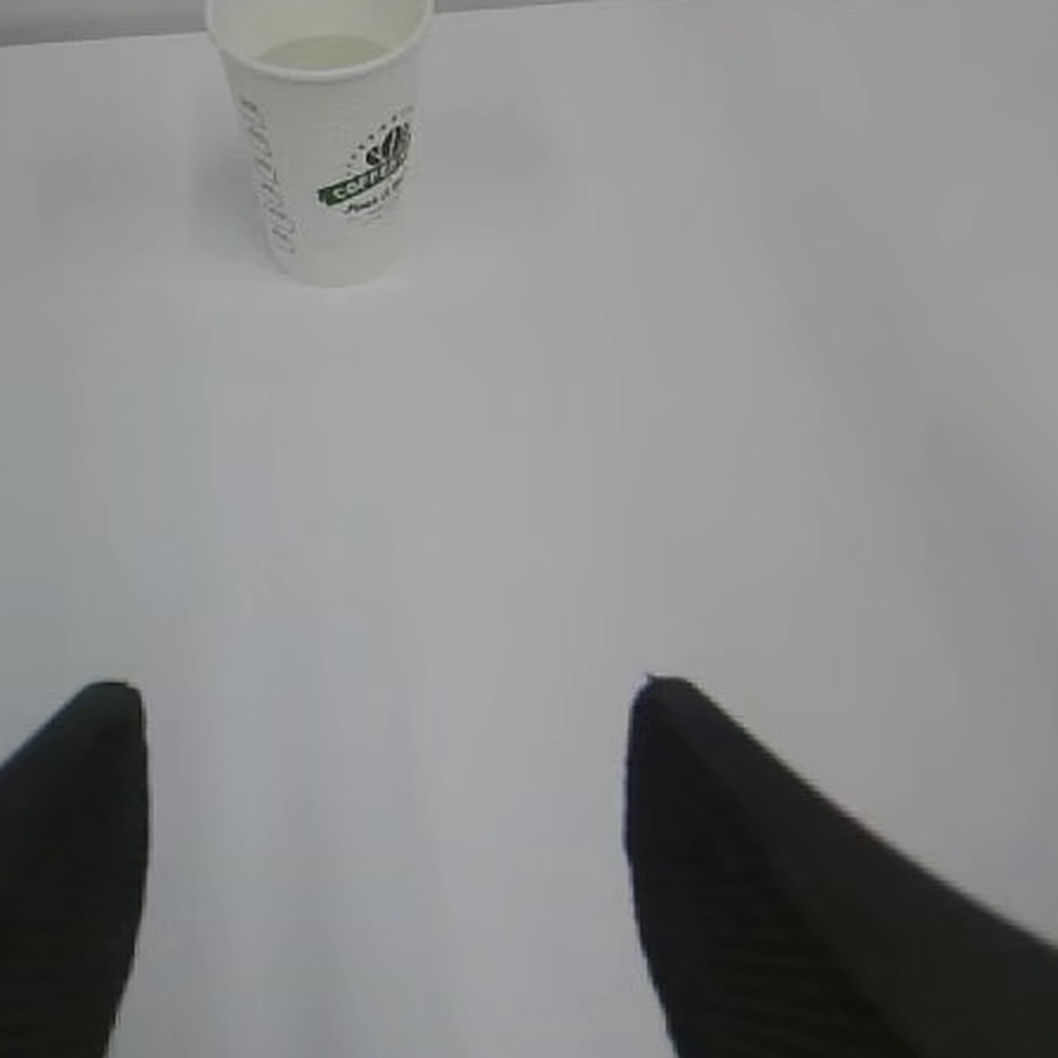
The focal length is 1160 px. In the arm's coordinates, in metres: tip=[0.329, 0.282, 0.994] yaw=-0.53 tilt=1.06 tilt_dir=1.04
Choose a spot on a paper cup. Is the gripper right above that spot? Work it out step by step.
Paper cup: at (322, 112)
Spot straight below the gripper: below the picture
Gap right in the picture ~ -0.022 m
Gap up in the picture ~ 0.319 m
Picture right, in the arm's axes = (cos(yaw), sin(yaw)) = (cos(-0.53), sin(-0.53)) = (0.863, -0.506)
Picture up, in the arm's axes = (-sin(yaw), cos(yaw)) = (0.506, 0.863)
Move = gap right * picture right + gap up * picture up = -0.022 * (0.863, -0.506) + 0.319 * (0.506, 0.863) = (0.142, 0.286) m
Target = tip + move = (0.329, 0.282) + (0.142, 0.286) = (0.471, 0.568) m
Distance to move = sqrt(0.142**2 + 0.286**2) = 0.319 m
Lined up (within 0.02 m)? 0.319 >= 0.02, so no
